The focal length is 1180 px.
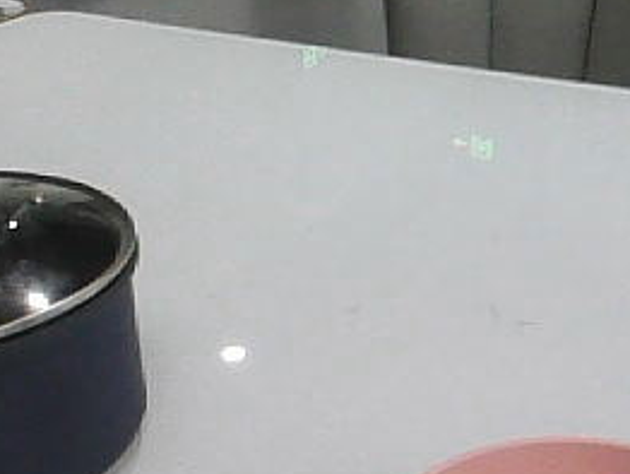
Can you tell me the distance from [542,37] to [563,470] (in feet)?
3.681

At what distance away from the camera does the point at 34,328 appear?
0.443m

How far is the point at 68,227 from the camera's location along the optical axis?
0.530m

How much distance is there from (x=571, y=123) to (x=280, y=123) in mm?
219

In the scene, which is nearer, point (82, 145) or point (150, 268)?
point (150, 268)

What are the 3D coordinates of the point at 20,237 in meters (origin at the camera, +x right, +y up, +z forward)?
(-0.123, 0.000, 0.510)

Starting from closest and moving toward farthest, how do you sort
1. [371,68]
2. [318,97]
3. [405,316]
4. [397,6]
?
[405,316] → [318,97] → [371,68] → [397,6]

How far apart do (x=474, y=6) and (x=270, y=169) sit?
721 mm

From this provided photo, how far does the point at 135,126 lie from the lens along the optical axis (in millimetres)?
911

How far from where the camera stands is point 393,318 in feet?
2.041

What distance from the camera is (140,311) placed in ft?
2.103

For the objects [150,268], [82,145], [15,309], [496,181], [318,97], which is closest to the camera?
[15,309]

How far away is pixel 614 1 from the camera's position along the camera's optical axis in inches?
55.81

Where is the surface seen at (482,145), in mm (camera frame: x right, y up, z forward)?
(120, 66, 848)

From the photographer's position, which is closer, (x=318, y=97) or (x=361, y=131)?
(x=361, y=131)

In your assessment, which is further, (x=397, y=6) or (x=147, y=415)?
(x=397, y=6)

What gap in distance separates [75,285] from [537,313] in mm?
258

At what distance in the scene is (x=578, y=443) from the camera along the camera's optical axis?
0.413m

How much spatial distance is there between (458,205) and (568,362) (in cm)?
19.9

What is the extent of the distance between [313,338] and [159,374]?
8.0 cm

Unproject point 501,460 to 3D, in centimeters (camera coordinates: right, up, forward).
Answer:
(6.6, -7.9, 41.3)

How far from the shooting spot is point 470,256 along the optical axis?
688 millimetres

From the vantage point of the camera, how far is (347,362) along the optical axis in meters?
0.583
